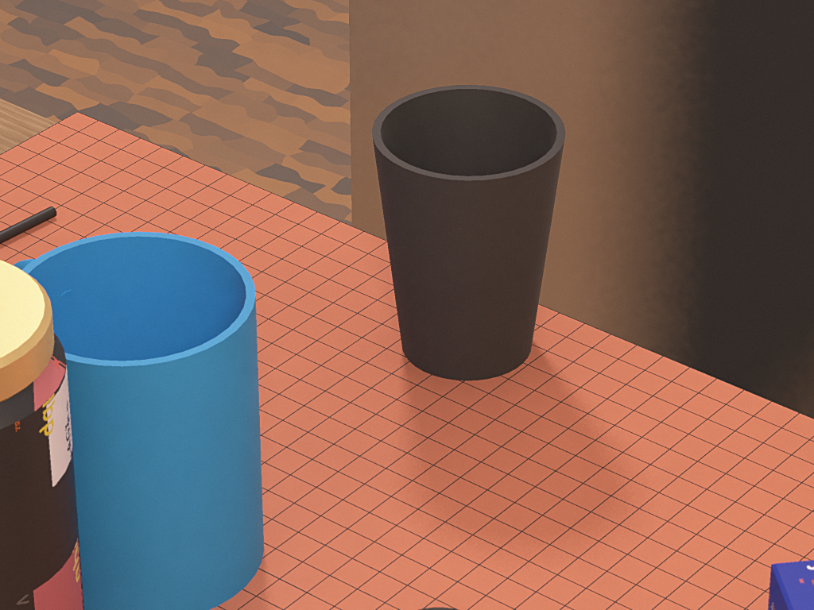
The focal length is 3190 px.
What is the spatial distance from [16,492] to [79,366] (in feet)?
0.21

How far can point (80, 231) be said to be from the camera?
1.25m

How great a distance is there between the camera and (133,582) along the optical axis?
40.55 inches

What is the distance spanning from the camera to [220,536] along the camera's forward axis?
3.392 ft

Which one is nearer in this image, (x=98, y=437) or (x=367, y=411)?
(x=98, y=437)

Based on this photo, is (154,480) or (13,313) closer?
(13,313)

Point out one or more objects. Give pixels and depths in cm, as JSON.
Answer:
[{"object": "mug", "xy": [160, 417], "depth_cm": 99.7}]

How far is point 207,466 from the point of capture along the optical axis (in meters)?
1.01

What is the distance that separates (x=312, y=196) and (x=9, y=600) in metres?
1.80

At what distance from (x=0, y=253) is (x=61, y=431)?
0.976 ft

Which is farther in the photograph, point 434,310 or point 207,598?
point 434,310

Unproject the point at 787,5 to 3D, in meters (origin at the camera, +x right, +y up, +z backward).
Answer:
(0.179, 0.142, -1.505)

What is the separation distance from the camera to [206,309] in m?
1.06

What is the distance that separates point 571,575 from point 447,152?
0.18m

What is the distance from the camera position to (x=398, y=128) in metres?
1.15

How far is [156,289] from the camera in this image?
1060 mm

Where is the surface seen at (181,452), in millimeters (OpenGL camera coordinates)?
(-71, -47, -1007)

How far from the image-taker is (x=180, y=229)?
124.8 cm
